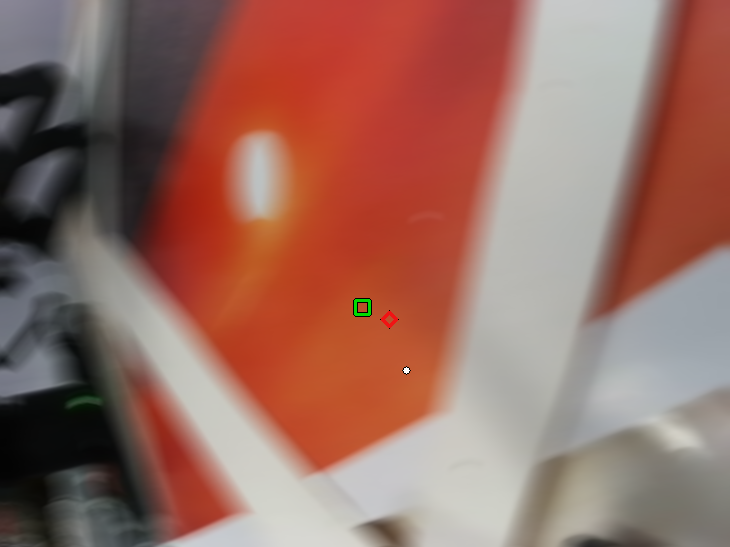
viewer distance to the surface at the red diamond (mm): 125
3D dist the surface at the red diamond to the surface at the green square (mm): 10
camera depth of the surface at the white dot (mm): 123
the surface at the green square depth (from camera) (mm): 133
